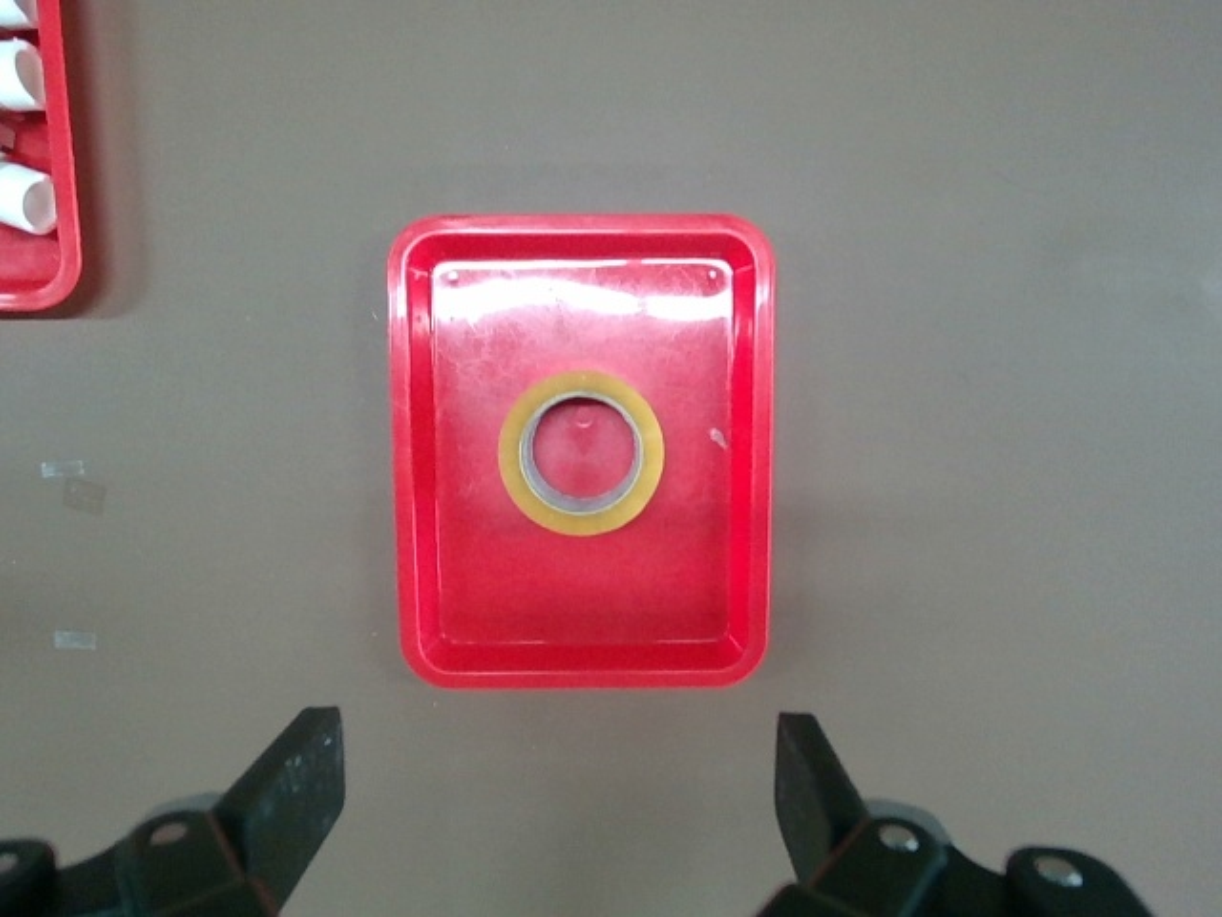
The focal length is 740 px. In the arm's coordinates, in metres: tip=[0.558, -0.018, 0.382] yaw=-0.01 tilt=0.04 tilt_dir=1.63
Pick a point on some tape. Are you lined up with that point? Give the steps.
Tape: pixel (558, 511)
Going straight down, the gripper lands at: (596, 513)
Gap right in the picture ≈ -0.026 m
Gap up in the picture ≈ 0.002 m
Picture right, in the arm's axes = (cos(yaw), sin(yaw)) = (cos(-0.01), sin(-0.01)) = (1.000, -0.010)
Picture up, in the arm's axes = (-sin(yaw), cos(yaw)) = (0.010, 1.000)
Move = gap right × picture right + gap up × picture up = -0.026 × (1.000, -0.010) + 0.002 × (0.010, 1.000) = (-0.026, 0.002) m
Goal = tip + move = (0.558, -0.018) + (-0.026, 0.002) = (0.532, -0.016) m
Distance to move = √((-0.026)² + 0.002²) = 0.026 m
Lined up (within 0.02 m)? 0.026 ≥ 0.02, so no
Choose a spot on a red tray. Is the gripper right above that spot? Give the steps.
Red tray: pixel (583, 358)
Going straight down, the gripper lands at: (596, 513)
Gap right in the picture ≈ -0.010 m
Gap up in the picture ≈ 0.107 m
Picture right, in the arm's axes = (cos(yaw), sin(yaw)) = (cos(-0.01), sin(-0.01)) = (1.000, -0.010)
Picture up, in the arm's axes = (-sin(yaw), cos(yaw)) = (0.010, 1.000)
Move = gap right × picture right + gap up × picture up = -0.010 × (1.000, -0.010) + 0.107 × (0.010, 1.000) = (-0.009, 0.107) m
Goal = tip + move = (0.558, -0.018) + (-0.009, 0.107) = (0.549, 0.089) m
Distance to move = √((-0.009)² + 0.107²) = 0.107 m
Lined up (within 0.02 m)? 0.107 ≥ 0.02, so no
